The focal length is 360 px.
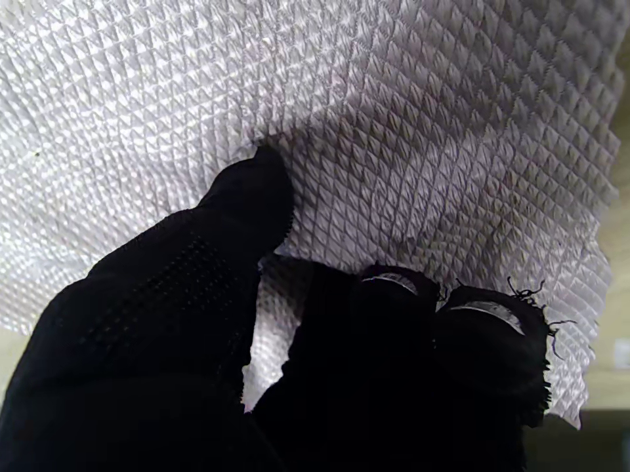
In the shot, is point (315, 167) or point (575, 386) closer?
point (315, 167)

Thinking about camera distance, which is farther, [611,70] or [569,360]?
[569,360]

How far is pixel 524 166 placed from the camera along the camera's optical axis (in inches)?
3.75

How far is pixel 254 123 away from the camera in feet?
0.330

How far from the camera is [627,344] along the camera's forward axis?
132mm

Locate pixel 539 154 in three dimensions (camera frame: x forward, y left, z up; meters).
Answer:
(0.093, -0.053, 0.020)

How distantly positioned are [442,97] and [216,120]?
0.059 m

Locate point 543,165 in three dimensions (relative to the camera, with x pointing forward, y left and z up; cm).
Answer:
(9.4, -5.5, 1.7)

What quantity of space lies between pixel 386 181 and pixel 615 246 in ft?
0.212

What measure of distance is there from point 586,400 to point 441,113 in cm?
13.8

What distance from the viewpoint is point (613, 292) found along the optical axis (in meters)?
0.117

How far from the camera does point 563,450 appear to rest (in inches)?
6.91

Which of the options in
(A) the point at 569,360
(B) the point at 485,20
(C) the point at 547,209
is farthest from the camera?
(A) the point at 569,360

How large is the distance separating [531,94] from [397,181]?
3.5 cm

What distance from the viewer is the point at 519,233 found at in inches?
4.19

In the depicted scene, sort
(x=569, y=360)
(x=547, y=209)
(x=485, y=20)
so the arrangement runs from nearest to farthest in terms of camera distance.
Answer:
(x=485, y=20)
(x=547, y=209)
(x=569, y=360)

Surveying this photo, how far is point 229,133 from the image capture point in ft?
0.339

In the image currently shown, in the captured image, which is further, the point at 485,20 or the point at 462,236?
the point at 462,236

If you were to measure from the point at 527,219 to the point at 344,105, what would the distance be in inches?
2.29

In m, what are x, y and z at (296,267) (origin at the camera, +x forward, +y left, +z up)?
(0.128, 0.007, -0.011)

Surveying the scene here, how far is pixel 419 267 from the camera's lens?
11.8 centimetres

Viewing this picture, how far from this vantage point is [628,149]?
0.300 feet
